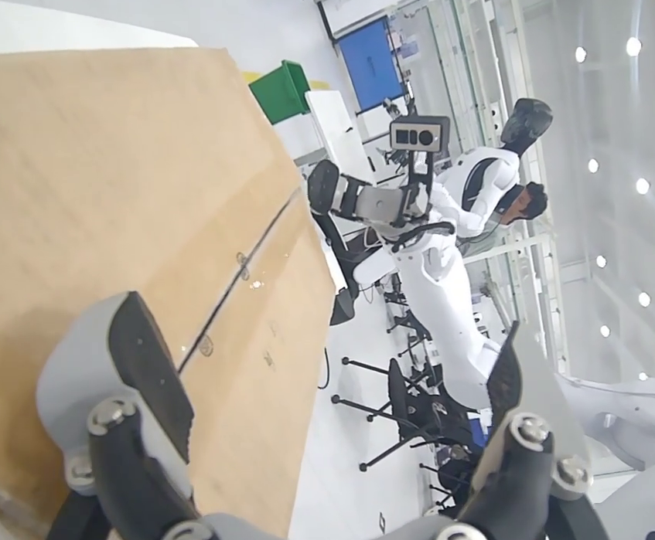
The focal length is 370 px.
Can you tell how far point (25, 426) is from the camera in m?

0.092 m.

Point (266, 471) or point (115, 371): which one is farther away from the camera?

Point (266, 471).

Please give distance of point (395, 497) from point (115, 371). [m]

3.531 m.

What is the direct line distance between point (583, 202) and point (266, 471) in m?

6.896 m.

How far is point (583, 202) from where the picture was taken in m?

5.711 m.

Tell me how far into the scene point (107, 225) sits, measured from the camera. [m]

0.139 m.

